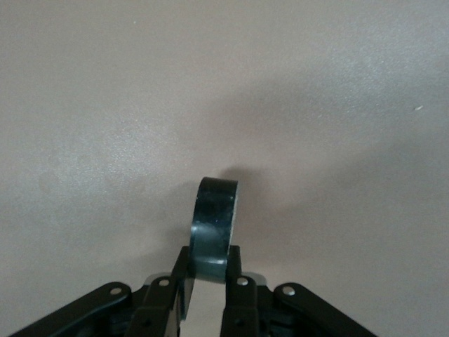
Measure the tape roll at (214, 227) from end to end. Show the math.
True size: about 5.0 cm
Endpoints: (204, 279), (219, 179)
Apparent size = sqrt((219 - 204)^2 + (279 - 179)^2) = 101 px
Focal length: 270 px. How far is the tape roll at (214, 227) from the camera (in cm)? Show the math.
Depth = focal length * true size / apparent size = 270 * 5.0 / 101 = 13.4 cm
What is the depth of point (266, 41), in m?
0.157
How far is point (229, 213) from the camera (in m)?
0.129
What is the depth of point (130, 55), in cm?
15.9
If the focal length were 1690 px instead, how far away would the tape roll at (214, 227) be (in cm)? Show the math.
Depth = focal length * true size / apparent size = 1690 * 5.0 / 101 = 83.7 cm
